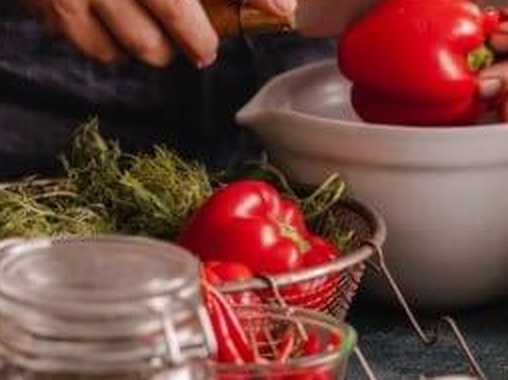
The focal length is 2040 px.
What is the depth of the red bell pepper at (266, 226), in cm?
139.9
